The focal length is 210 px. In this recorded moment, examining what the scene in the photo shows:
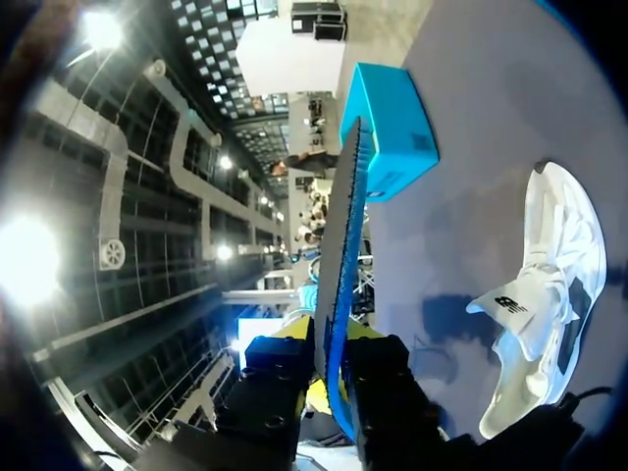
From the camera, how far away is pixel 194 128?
17.089ft

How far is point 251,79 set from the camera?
407.8cm

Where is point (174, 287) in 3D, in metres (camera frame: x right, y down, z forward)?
(-4.455, 1.334, 4.678)

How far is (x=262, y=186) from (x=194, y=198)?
292.5 cm

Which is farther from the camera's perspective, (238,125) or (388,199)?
(238,125)

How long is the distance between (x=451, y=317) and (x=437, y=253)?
0.146m

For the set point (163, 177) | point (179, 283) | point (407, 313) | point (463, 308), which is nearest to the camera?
point (463, 308)

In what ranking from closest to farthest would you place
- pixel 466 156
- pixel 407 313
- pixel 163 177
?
pixel 466 156, pixel 407 313, pixel 163 177

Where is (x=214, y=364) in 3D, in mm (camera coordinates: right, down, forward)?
(-4143, 4517, 5727)

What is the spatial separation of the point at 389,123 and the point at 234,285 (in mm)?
8015

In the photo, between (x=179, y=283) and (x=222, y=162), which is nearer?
(x=179, y=283)

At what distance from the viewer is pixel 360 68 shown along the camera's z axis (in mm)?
370

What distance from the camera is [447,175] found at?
347 millimetres

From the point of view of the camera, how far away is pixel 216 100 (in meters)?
5.380

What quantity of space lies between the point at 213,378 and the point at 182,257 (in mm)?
4547

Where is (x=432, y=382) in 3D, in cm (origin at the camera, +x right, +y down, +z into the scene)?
(26.9, 36.3, 38.9)

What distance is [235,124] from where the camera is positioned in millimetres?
6682

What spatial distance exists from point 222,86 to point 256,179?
13.378ft

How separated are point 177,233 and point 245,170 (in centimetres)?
396.7

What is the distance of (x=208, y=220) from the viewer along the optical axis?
245.88 inches

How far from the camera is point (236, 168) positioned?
7.422m

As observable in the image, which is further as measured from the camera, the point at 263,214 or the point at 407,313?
the point at 263,214

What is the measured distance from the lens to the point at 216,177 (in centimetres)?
675.9
